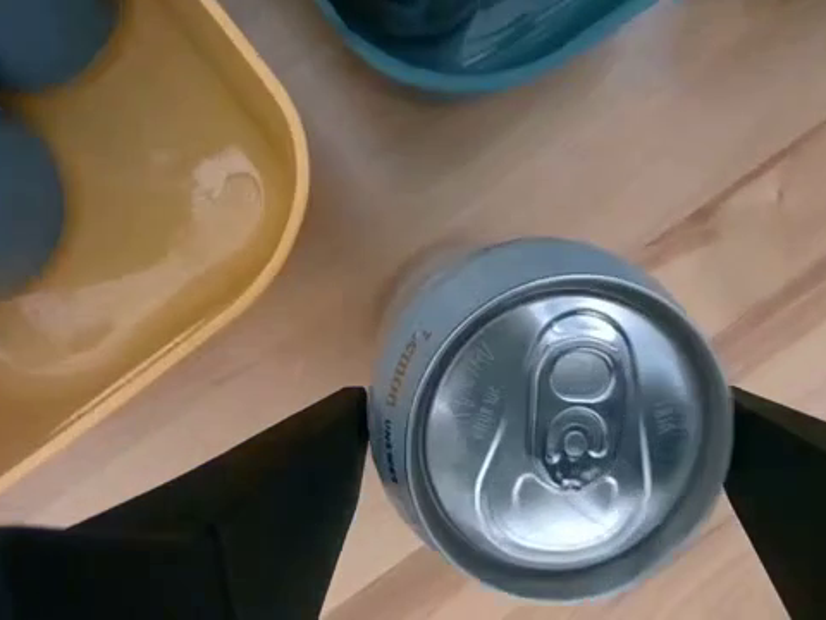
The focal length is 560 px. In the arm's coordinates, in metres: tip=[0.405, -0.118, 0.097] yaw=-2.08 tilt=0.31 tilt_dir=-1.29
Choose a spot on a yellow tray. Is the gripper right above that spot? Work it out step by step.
Yellow tray: pixel (172, 130)
Going straight down, the gripper lands at: (536, 412)
Offset right in the image ≈ -0.091 m
Offset up in the image ≈ 0.069 m
Image right, in the arm's axes = (cos(yaw), sin(yaw)) = (cos(-2.08), sin(-2.08)) = (-0.487, -0.873)
Image up, in the arm's axes = (-sin(yaw), cos(yaw)) = (0.873, -0.487)
Move = offset right × image right + offset up × image up = -0.091 × (-0.487, -0.873) + 0.069 × (0.873, -0.487) = (0.105, 0.046) m
Target = tip + move = (0.405, -0.118) + (0.105, 0.046) = (0.510, -0.072) m
Distance to move = √(0.105² + 0.046²) = 0.115 m
Lined up (within 0.02 m)? 0.115 ≥ 0.02, so no
